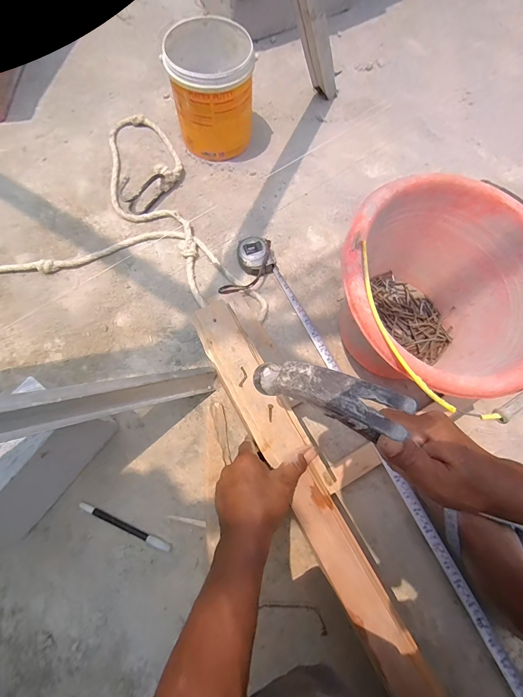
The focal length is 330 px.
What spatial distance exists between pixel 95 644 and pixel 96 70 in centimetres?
110.3

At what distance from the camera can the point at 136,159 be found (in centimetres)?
69.1

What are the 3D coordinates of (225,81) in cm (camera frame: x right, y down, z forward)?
(-6.0, -44.7, 55.8)

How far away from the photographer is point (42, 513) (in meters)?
0.47

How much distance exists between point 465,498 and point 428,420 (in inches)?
2.52

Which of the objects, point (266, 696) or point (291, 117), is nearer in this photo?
point (266, 696)

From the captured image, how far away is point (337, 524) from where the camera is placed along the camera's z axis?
1.276ft

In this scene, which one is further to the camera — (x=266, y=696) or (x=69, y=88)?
(x=69, y=88)

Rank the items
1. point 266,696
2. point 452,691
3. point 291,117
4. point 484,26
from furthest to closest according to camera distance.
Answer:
point 484,26, point 291,117, point 452,691, point 266,696

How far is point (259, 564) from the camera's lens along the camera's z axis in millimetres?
300

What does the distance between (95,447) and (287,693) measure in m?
0.39

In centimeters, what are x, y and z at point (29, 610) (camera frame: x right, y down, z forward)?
(-31.5, 35.6, 45.4)

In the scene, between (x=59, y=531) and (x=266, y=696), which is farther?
(x=59, y=531)

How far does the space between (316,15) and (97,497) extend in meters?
0.85

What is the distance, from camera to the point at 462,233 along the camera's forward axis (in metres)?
0.50

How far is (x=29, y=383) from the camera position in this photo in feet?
1.27

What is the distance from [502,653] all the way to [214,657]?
17.41 inches

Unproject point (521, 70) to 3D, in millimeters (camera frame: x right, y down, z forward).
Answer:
(639, -683, 820)

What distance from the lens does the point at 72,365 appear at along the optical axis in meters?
0.56

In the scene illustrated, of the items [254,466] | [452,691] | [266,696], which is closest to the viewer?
[266,696]

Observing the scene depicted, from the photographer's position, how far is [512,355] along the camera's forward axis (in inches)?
15.95

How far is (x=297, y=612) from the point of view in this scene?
0.46 m

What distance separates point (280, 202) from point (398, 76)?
45.7cm
